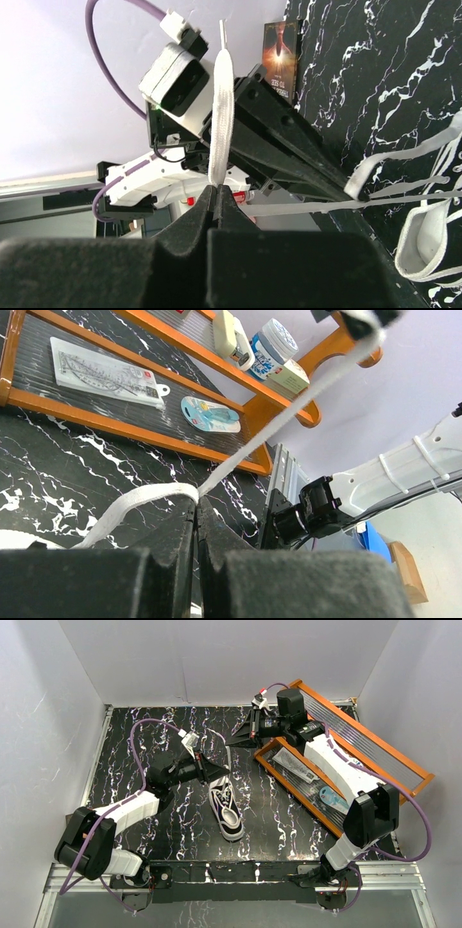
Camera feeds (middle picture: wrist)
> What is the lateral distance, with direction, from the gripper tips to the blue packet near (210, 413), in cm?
right: 2.3
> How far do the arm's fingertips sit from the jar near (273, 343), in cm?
34.3
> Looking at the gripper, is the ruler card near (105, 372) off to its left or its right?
left
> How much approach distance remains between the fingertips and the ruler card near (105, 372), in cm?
29.4
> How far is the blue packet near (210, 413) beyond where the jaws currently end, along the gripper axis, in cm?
35.6
